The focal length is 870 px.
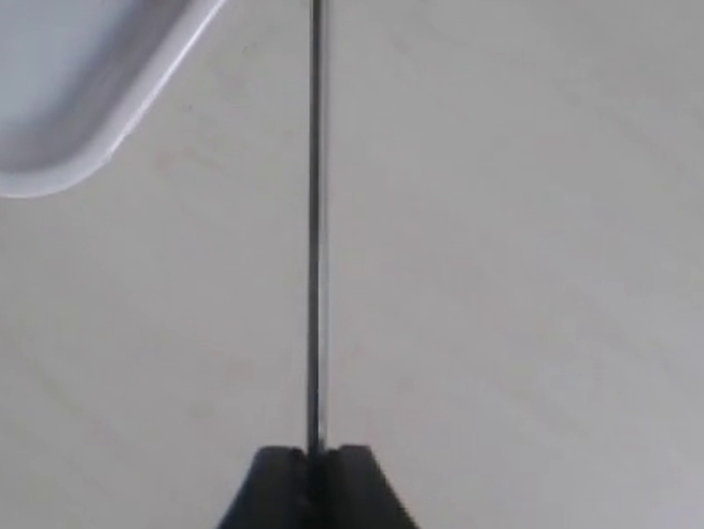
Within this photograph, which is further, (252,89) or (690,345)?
(690,345)

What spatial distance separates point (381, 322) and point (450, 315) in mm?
19

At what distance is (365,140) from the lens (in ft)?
0.771

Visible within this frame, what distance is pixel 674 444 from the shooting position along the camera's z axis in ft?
0.843

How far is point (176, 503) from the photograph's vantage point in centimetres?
24.9

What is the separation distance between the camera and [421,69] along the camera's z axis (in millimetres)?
233

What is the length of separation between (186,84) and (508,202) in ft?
0.303

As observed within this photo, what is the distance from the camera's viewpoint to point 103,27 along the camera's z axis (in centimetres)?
22.5

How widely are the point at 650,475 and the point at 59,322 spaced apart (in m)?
0.174

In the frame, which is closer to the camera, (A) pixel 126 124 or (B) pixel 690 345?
(A) pixel 126 124

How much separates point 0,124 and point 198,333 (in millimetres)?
76

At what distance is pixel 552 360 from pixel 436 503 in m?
0.053

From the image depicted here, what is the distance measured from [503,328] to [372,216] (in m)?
0.049

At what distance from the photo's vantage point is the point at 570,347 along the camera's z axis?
24.9cm

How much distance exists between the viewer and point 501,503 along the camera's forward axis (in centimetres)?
25.6

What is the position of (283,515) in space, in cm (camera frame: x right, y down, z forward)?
(-0.7, 2.7, 9.5)

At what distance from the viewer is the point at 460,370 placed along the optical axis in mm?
248

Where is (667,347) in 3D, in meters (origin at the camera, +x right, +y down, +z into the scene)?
(0.089, 0.023, 0.252)

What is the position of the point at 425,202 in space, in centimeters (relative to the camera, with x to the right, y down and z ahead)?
(2.0, -1.7, 23.9)

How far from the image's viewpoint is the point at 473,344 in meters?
0.247
